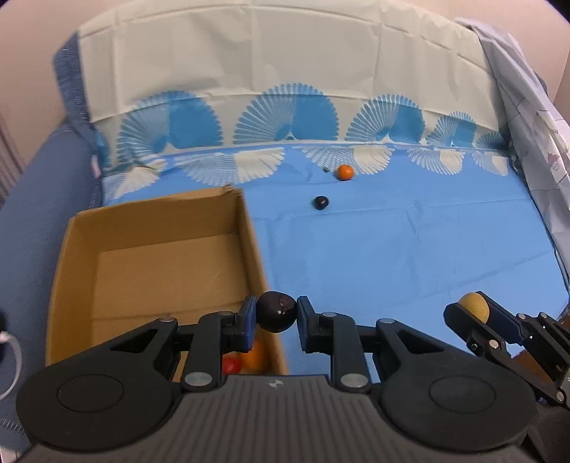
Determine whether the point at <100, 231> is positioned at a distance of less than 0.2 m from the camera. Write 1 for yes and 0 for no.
0
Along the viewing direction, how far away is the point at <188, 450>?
About 0.037 m
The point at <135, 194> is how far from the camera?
About 0.536 m
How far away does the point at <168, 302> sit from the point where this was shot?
About 0.369 m
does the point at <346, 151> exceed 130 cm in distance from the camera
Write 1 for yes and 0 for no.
0
